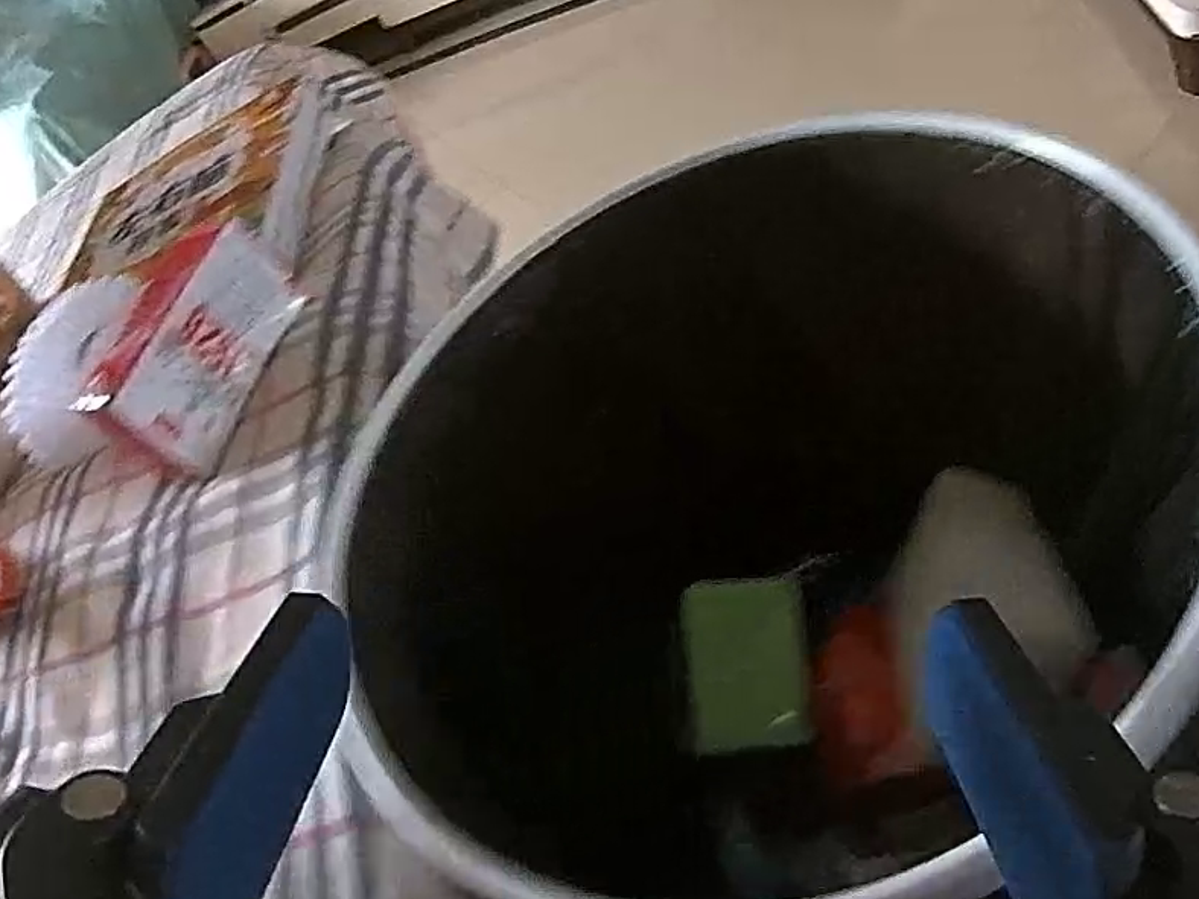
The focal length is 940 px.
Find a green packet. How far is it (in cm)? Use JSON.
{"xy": [743, 663], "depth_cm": 24.9}
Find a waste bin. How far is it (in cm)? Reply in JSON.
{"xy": [808, 519], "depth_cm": 29.9}
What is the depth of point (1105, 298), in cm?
19.8
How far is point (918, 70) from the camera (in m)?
1.162
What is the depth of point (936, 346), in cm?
25.5
